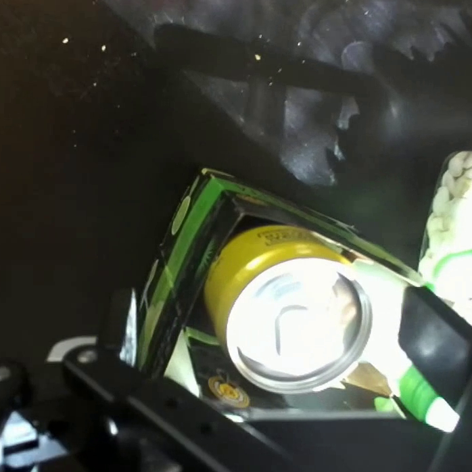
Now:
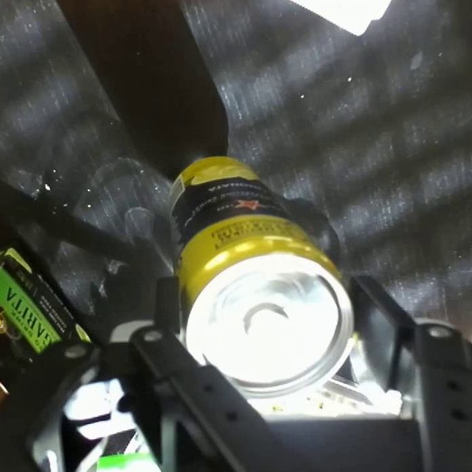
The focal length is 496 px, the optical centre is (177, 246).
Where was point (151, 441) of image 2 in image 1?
on the gripper
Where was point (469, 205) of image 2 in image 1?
out of view
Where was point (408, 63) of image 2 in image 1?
out of view
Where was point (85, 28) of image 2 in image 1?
out of view
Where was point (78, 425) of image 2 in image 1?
on the gripper
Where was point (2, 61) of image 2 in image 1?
out of view
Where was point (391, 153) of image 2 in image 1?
out of view
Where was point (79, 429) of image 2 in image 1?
on the gripper
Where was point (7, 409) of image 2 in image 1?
on the gripper
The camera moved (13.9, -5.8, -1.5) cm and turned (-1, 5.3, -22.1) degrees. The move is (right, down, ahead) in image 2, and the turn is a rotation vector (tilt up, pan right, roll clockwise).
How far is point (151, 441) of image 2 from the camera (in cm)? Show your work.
Same point in image 1: it moves with the camera, so can't triangulate
Depth by eye ≈ 11.6 cm
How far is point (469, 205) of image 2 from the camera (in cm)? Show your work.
Same point in image 1: out of view, so can't triangulate
Depth by eye ≈ 32.2 cm
